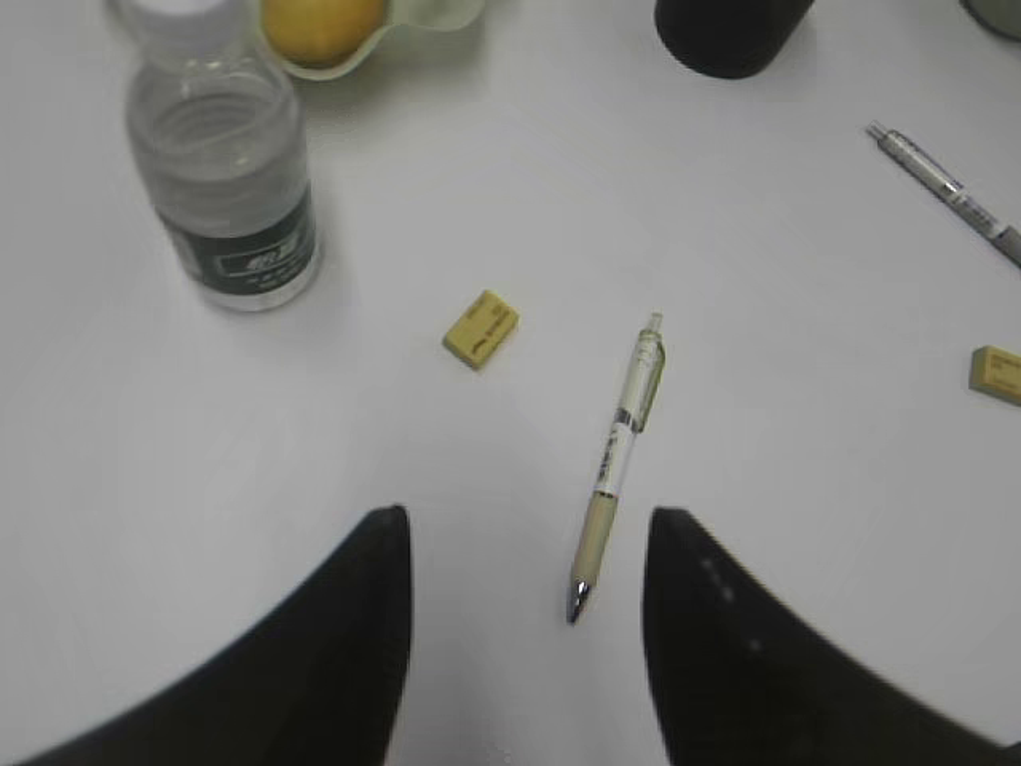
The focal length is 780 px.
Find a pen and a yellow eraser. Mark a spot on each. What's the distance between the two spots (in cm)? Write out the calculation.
Pen: at (650, 358), depth ≈ 37.1 cm
Yellow eraser: at (487, 323), depth ≈ 36.2 cm
Offset in the image plane ≈ 7.9 cm
Depth offset = 37.1 - 36.2 = 0.9 cm
Total distance = √(offset in the image plane² + depth offset²) = √(7.9² + 0.9²) = 8.0 cm
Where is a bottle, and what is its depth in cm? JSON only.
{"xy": [214, 112], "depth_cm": 25.4}
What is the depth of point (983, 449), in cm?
39.2
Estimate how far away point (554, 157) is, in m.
0.412
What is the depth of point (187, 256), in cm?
31.0
